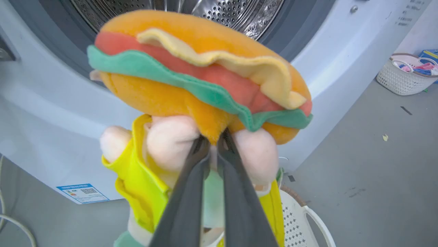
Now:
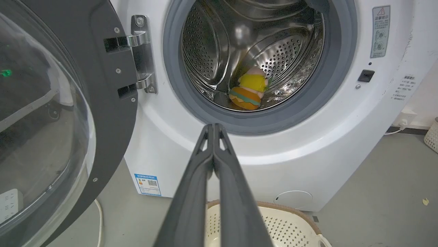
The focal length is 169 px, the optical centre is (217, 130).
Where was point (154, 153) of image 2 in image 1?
[67, 157]
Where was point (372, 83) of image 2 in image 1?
[371, 3]
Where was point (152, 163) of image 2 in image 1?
[73, 169]
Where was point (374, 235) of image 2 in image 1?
[349, 182]
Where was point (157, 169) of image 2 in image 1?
[85, 175]
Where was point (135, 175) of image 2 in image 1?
[59, 187]
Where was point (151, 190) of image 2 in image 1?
[93, 198]
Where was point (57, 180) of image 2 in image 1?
out of view
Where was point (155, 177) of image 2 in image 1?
[89, 185]
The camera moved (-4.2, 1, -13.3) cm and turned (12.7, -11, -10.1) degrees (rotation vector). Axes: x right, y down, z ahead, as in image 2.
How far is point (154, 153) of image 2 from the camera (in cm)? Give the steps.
Same point in image 1: (67, 157)
Lens distortion: too large to triangulate
Depth by eye ≈ 45.1 cm
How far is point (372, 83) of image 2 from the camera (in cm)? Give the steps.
Same point in image 1: (371, 3)
Lens distortion: too large to triangulate
Depth by eye ≈ 32.0 cm
